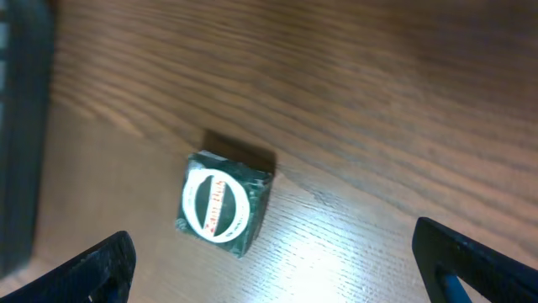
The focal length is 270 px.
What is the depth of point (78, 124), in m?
0.273
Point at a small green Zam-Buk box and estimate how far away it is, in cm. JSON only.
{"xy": [227, 188], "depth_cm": 19.5}
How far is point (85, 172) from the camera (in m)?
0.278
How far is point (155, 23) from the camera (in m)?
0.229
